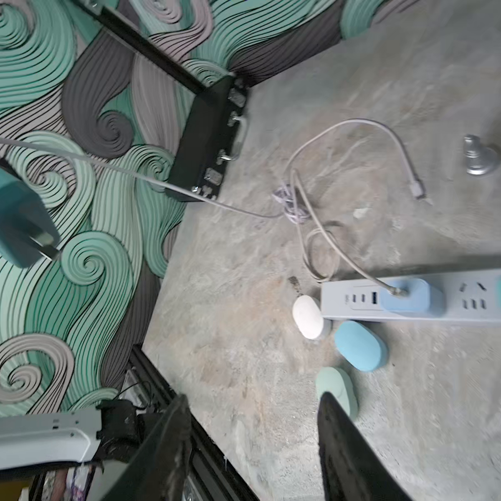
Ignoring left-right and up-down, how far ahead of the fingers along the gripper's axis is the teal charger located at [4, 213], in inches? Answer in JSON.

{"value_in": 2.9}

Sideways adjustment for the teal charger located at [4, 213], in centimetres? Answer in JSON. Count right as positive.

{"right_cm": -12.6}

